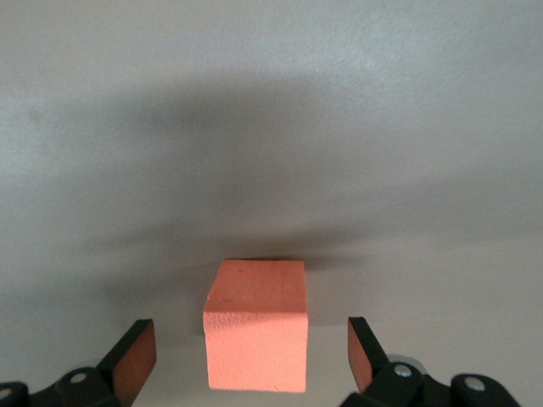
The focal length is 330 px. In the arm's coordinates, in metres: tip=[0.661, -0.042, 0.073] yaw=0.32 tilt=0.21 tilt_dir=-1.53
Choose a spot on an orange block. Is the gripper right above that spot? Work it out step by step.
Orange block: pixel (255, 313)
Where the gripper would land: (256, 299)
Gap right in the image ≈ 0.000 m
Gap up in the image ≈ -0.004 m
Image right, in the arm's axes = (cos(yaw), sin(yaw)) = (cos(0.32), sin(0.32)) = (0.949, 0.315)
Image up, in the arm's axes = (-sin(yaw), cos(yaw)) = (-0.315, 0.949)
Move = gap right × image right + gap up × image up = 0.000 × (0.949, 0.315) + (-0.004) × (-0.315, 0.949) = (0.001, -0.004) m
Target = tip + move = (0.661, -0.042) + (0.001, -0.004) = (0.662, -0.046) m
Length of the move = √(0.001² + (-0.004)²) = 0.004 m
Lined up (within 0.02 m)? 0.004 < 0.02, so yes
